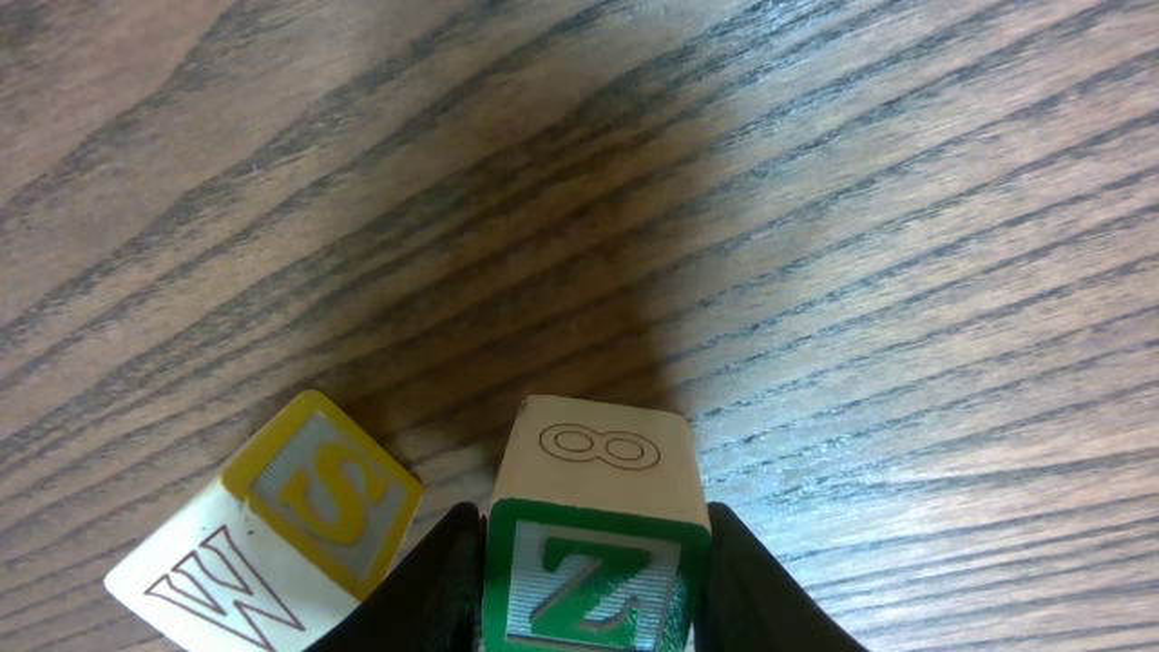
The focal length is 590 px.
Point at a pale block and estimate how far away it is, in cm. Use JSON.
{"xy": [598, 526], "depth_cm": 7.9}
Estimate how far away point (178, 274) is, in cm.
10.2
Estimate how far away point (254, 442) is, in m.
0.090
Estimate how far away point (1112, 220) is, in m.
0.090
